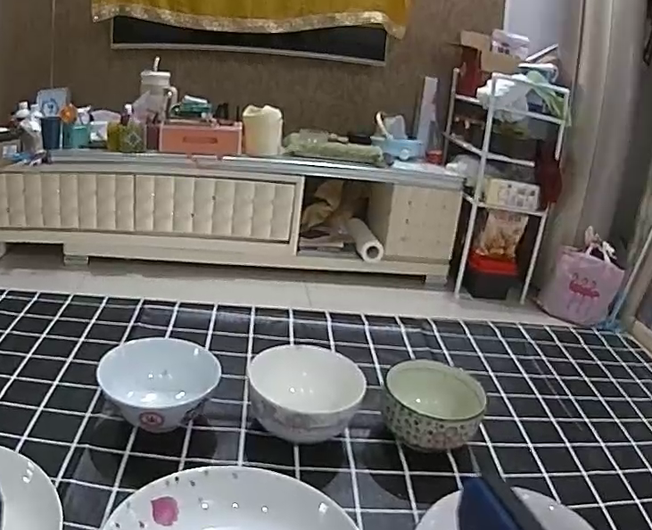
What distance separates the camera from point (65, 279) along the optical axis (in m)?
1.697

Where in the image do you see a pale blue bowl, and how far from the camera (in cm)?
(159, 380), 51.5 cm

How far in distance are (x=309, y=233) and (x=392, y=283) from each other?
359mm

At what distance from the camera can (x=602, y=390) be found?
2.172 ft

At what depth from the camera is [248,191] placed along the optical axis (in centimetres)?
182.6

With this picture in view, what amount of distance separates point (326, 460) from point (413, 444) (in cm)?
8.8

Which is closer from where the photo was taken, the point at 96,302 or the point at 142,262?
the point at 96,302

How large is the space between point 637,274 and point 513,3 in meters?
1.206

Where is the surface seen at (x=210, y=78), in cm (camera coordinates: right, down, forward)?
(-41.9, -72.2, 198.0)

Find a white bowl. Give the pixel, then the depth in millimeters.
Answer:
(306, 392), 537 millimeters

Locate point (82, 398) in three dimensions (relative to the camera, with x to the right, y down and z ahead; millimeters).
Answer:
(-243, 133, 497)

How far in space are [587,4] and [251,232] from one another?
1587 millimetres

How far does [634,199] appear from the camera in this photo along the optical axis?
2.029 meters

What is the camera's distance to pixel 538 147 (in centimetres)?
188.2

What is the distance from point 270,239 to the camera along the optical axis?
1.911 metres

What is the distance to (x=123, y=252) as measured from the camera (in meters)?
1.824

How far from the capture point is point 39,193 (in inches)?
66.65

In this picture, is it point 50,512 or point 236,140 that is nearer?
point 50,512

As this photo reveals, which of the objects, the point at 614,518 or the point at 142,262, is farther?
the point at 142,262

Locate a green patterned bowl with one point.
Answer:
(435, 402)
